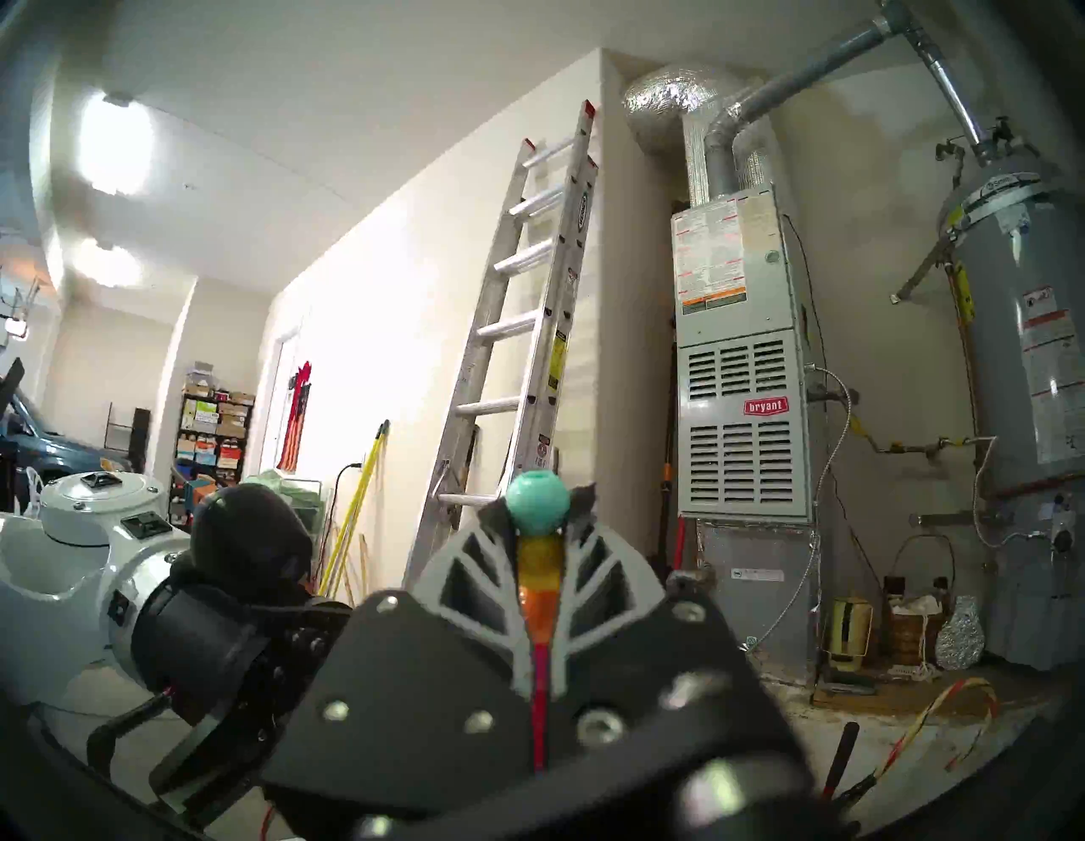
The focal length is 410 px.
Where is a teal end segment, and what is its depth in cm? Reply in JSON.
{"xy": [538, 505], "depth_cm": 9.6}
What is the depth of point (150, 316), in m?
4.743
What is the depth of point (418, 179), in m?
2.613
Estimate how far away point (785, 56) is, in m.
1.638
